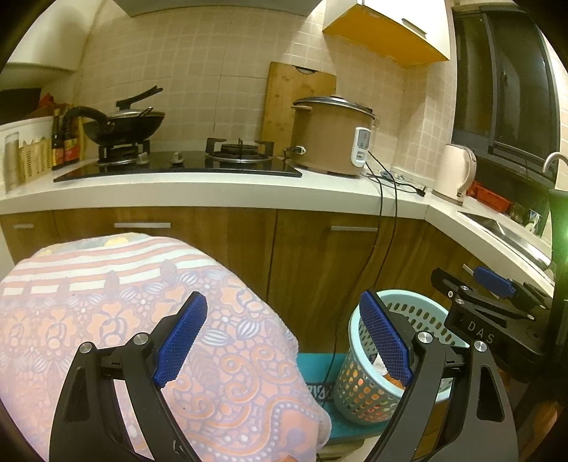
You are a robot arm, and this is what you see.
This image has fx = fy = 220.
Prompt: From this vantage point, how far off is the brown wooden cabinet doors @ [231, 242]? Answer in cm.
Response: 47.4 centimetres.

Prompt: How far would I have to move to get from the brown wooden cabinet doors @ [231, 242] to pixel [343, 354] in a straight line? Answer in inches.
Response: 17.1 inches.

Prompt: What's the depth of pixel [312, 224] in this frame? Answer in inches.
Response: 19.5 inches.

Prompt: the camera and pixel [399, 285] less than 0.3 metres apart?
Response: No.

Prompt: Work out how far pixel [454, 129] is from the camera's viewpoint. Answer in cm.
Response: 85.9 centimetres.

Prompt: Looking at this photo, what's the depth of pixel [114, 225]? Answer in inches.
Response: 14.8 inches.

